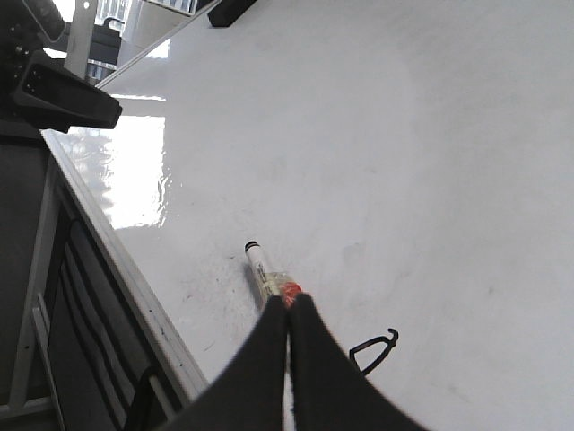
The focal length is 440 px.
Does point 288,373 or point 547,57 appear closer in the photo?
point 288,373

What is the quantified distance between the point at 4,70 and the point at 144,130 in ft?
1.231

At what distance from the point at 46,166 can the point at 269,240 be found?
2.273 feet

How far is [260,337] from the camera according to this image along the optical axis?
0.309 ft

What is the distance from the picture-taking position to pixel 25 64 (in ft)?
1.108

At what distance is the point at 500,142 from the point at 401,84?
0.481ft

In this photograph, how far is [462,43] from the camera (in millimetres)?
511

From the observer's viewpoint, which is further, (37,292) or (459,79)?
(37,292)

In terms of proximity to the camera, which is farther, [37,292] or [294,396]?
[37,292]

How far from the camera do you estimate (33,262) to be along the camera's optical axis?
988 millimetres

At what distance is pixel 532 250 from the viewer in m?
0.334

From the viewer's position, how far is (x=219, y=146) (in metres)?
0.586

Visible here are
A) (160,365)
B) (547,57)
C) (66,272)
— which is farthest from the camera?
(66,272)

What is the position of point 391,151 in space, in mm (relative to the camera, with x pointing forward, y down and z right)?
(455, -57, 104)

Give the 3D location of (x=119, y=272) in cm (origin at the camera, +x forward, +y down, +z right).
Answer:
(49.1, 7.4, -19.0)

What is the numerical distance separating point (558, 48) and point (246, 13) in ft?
1.759

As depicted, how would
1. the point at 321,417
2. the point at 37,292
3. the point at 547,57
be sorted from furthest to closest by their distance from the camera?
the point at 37,292, the point at 547,57, the point at 321,417

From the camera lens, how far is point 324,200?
0.451 m

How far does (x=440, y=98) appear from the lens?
0.472 metres

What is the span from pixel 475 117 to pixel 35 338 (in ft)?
3.581

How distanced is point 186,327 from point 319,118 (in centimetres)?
28.3

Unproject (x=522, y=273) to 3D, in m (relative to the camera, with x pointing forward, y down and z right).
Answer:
(0.327, 0.050, 0.171)

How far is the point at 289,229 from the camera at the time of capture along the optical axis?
44.6 cm
